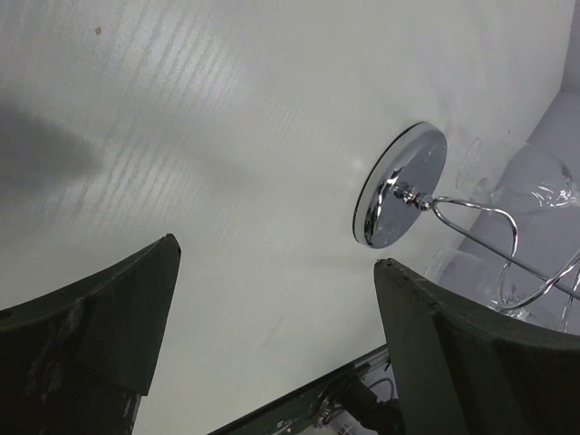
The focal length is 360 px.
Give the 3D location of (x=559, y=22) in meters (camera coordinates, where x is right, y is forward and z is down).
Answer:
(0.405, 0.533, -0.303)

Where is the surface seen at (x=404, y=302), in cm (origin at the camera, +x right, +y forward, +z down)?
(3.4, 10.6, 2.4)

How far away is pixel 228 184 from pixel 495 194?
31.9cm

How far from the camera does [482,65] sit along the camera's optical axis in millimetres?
405

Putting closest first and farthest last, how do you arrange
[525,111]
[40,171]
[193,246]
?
1. [40,171]
2. [193,246]
3. [525,111]

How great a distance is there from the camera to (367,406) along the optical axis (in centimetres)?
67.6

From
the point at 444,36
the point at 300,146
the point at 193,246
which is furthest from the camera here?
the point at 444,36

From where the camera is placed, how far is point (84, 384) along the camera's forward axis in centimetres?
8.7

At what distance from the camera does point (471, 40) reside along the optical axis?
35.0 cm

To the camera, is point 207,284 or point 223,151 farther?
point 207,284

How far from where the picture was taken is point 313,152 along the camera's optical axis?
10.18 inches

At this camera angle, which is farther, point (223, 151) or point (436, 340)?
point (223, 151)

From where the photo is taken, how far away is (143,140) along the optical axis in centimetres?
16.3

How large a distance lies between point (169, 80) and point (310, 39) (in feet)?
0.296

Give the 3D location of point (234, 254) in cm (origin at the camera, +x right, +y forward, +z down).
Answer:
(-4.1, 25.3, 2.3)

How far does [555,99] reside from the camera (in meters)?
0.828

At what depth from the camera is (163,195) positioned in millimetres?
185

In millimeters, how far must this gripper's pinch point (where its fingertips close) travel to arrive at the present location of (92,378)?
77

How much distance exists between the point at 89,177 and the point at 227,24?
9.3cm

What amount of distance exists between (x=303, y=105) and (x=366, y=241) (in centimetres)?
20.2

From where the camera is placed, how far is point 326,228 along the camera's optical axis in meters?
0.333

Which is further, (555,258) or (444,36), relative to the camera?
(555,258)

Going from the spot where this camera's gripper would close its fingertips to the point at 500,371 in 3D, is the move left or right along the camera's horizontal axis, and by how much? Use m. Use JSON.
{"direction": "right", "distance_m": 0.040}

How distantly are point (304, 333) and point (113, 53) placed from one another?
0.365 m

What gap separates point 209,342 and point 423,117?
0.975 ft

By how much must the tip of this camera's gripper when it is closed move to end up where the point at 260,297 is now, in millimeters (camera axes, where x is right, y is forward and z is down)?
(-21, 160, 47)

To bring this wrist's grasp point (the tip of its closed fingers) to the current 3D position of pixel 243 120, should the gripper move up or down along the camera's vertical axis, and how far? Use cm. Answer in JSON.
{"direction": "up", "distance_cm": 7.6}
